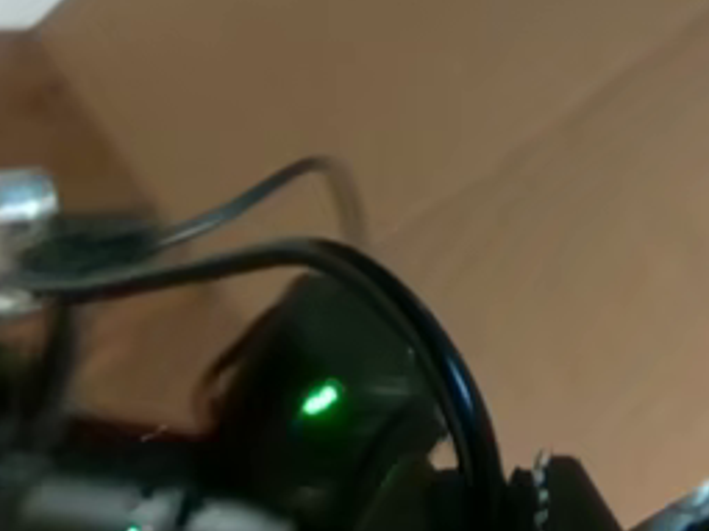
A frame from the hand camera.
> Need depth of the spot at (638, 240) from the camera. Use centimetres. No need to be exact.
89 cm from the camera.
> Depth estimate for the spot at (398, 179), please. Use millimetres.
Somewhere near 941 mm.
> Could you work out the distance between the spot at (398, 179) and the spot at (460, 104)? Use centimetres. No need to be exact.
Roughly 10 cm.
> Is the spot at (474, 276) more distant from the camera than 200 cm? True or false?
False
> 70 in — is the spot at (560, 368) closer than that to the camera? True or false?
True
